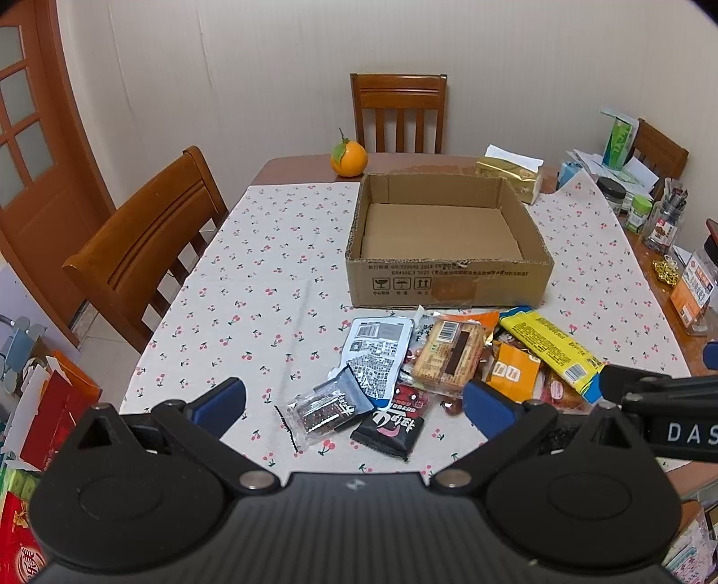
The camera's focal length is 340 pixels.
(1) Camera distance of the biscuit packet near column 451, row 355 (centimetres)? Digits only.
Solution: 31.6
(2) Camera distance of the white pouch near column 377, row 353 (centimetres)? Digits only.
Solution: 35.5
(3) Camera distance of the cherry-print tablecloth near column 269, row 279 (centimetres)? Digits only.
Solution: 47.4
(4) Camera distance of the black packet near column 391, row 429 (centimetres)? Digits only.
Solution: 29.2
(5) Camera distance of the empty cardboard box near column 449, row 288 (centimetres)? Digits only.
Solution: 38.5
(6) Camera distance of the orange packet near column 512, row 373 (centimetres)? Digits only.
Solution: 31.0
